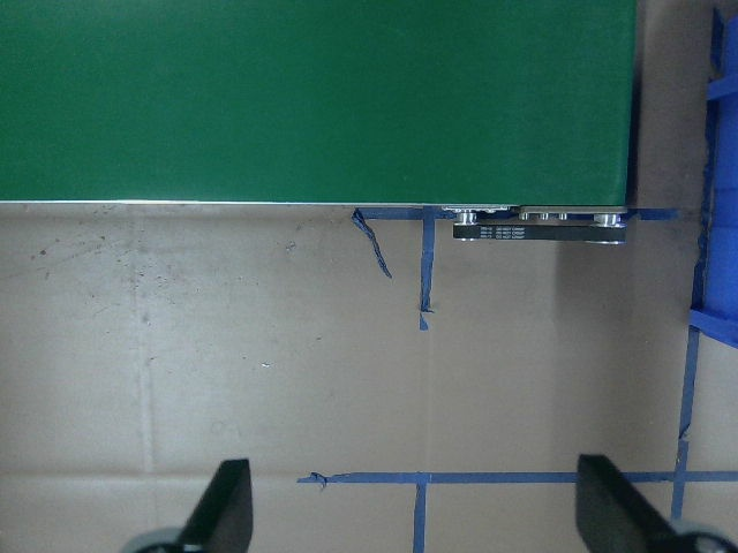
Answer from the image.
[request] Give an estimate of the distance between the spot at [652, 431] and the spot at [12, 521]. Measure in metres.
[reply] about 0.592 metres
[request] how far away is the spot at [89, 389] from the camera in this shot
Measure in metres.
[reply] about 0.475 metres
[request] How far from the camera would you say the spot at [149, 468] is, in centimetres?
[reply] about 48.5 centimetres
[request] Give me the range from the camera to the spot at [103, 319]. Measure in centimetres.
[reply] about 46.6 centimetres
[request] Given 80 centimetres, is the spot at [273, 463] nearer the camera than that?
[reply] yep
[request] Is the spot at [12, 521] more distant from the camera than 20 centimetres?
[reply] yep
